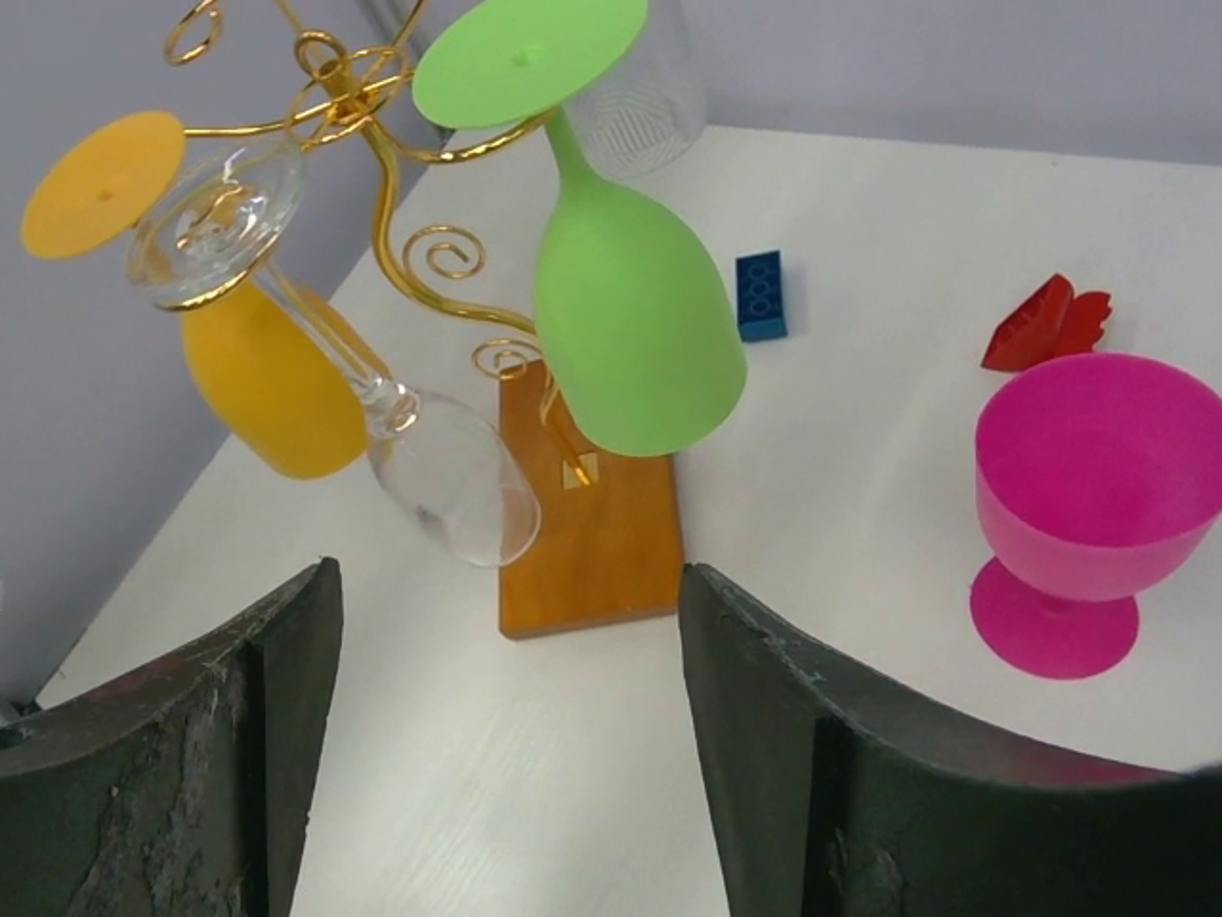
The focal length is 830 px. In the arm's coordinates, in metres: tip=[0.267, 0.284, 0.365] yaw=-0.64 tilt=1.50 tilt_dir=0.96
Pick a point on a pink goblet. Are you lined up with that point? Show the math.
Pink goblet: at (1112, 459)
Where the gripper would land if lowered vertically: (779, 881)
Error right in the picture ≈ 0.173 m
Error up in the picture ≈ 0.125 m
Picture right, in the arm's axes = (cos(yaw), sin(yaw)) = (cos(-0.64), sin(-0.64)) = (0.802, -0.597)
Picture up, in the arm's axes = (-sin(yaw), cos(yaw)) = (0.597, 0.802)
Move = error right × picture right + error up × picture up = 0.173 × (0.802, -0.597) + 0.125 × (0.597, 0.802) = (0.213, -0.003) m
Goal = tip + move = (0.267, 0.284) + (0.213, -0.003) = (0.480, 0.281) m
Length of the move = √(0.213² + (-0.003)²) = 0.213 m
Lined up (within 0.02 m)? 0.213 ≥ 0.02, so no
